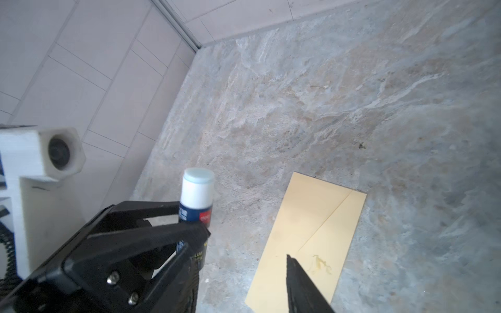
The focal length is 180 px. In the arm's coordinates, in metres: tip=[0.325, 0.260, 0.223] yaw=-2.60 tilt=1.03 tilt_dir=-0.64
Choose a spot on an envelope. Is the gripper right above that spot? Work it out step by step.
Envelope: pixel (312, 233)
Spot straight below the gripper: (317, 262)
Offset right in the image ≈ -0.001 m
Offset up in the image ≈ 0.037 m
Image right, in the arm's axes = (cos(yaw), sin(yaw)) = (cos(-2.60), sin(-2.60)) = (-0.857, -0.516)
Image up, in the arm's axes = (-sin(yaw), cos(yaw)) = (0.516, -0.857)
Move = offset right × image right + offset up × image up = -0.001 × (-0.857, -0.516) + 0.037 × (0.516, -0.857) = (0.020, -0.031) m
Goal = tip + move = (0.325, 0.260) + (0.020, -0.031) = (0.345, 0.229) m
Distance to move = √(0.020² + (-0.031)²) = 0.037 m
Lined up (within 0.02 m)? 0.037 ≥ 0.02, so no
